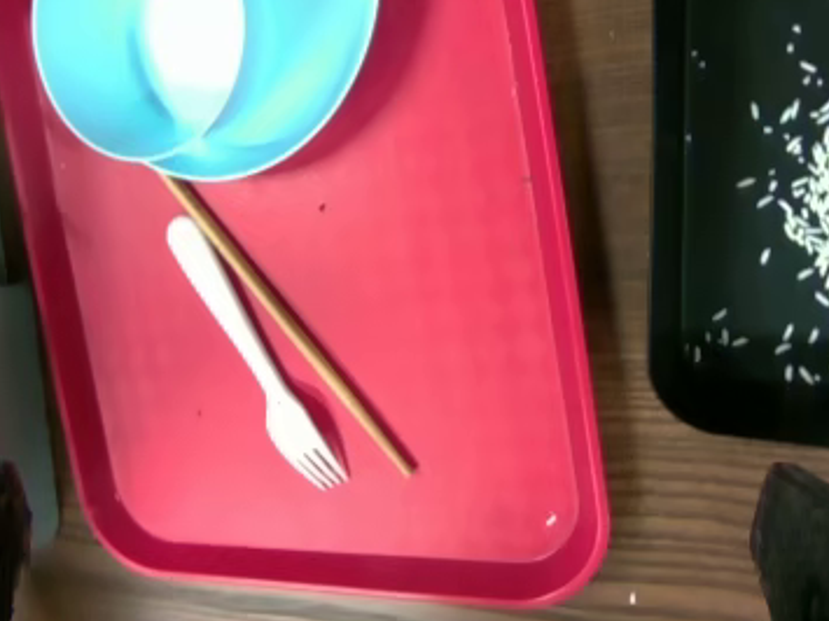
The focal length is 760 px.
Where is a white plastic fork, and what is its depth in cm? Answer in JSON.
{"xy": [295, 435], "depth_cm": 37.5}
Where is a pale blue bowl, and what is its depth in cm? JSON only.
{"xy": [141, 10], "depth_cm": 38.0}
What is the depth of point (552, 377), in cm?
32.8
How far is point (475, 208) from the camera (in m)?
0.333
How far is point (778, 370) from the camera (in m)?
0.293
